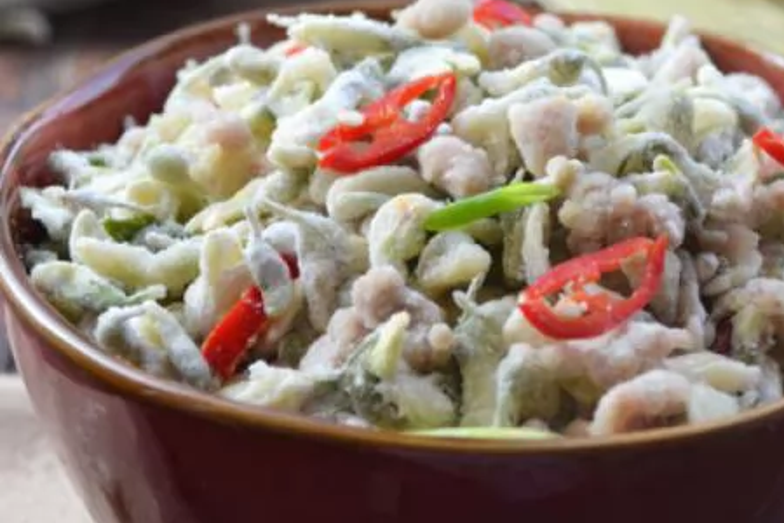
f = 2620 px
How wide does the red chili slice at (x=584, y=297) measure? Roughly is fine.

1 centimeter

What is the maximum extent of the red chili slice at (x=584, y=297)? Roughly is fine.

2 centimeters

The green onion piece at (x=490, y=204): how long? Roughly is fine.

2 centimeters

How far is it from the red chili slice at (x=584, y=297) over to the green onion piece at (x=490, y=204)? Roughly is fine.

2 centimeters

What's the camera depth reading for the green onion piece at (x=490, y=204)? Roughly is fine.

36 centimeters

